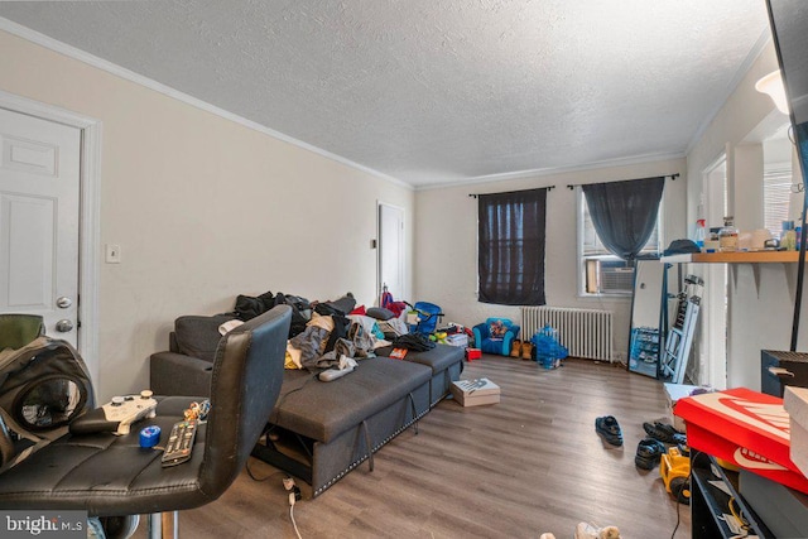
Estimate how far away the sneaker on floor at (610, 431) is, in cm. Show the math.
Edges: (610, 415), (610, 445)
True size ≈ 21.3 cm
Size in the image = 445 - 415 = 30 px
Focal length ≈ 340 px
Distance = focal length × true size / size in the image = 340 × 21.3 / 30 = 241.4 cm
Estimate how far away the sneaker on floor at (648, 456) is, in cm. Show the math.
Edges: (650, 438), (650, 471)
True size ≈ 20.3 cm
Size in the image = 471 - 438 = 33 px
Distance = focal length × true size / size in the image = 340 × 20.3 / 33 = 209.2 cm
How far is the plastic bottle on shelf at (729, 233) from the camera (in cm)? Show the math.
Edges: (728, 215), (728, 251)
True size ≈ 18.1 cm
Size in the image = 251 - 215 = 36 px
Distance = focal length × true size / size in the image = 340 × 18.1 / 36 = 170.9 cm
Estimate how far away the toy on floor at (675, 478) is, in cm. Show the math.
Edges: (676, 446), (676, 502)
True size ≈ 30.2 cm
Size in the image = 502 - 446 = 56 px
Distance = focal length × true size / size in the image = 340 × 30.2 / 56 = 183.4 cm
